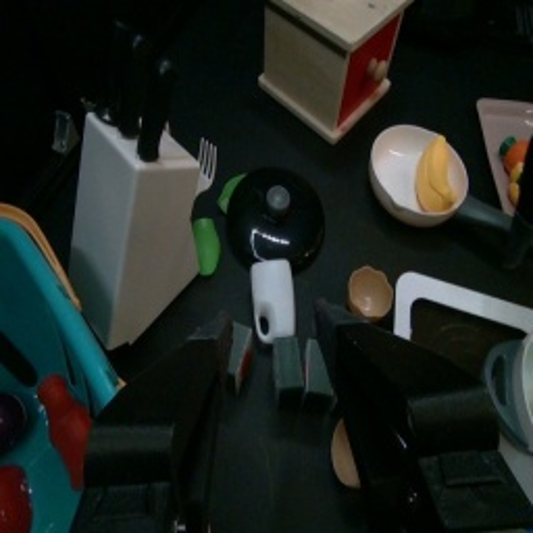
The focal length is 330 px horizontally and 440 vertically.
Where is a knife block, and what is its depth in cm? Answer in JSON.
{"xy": [132, 248], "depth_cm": 25.2}
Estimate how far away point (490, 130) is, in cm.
47.6
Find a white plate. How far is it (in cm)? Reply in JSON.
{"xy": [500, 119], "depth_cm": 48.9}
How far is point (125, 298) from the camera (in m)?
0.27
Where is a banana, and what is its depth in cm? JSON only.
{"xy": [434, 192], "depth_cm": 38.1}
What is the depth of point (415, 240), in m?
0.38
